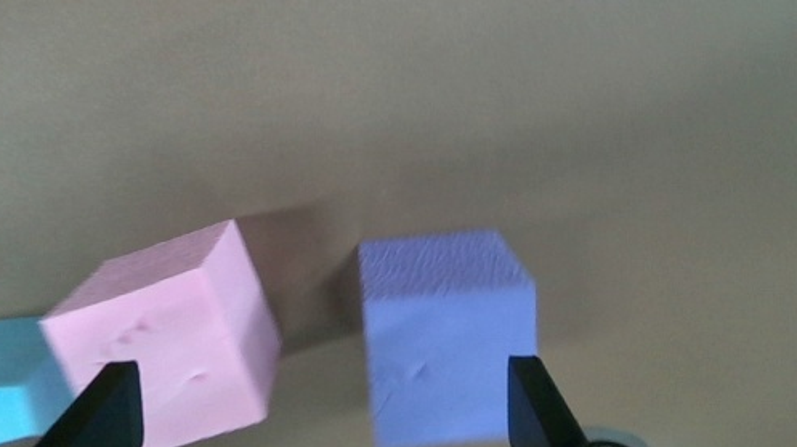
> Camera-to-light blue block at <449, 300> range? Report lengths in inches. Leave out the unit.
8.6
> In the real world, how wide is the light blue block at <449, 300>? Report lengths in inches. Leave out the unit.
2.4
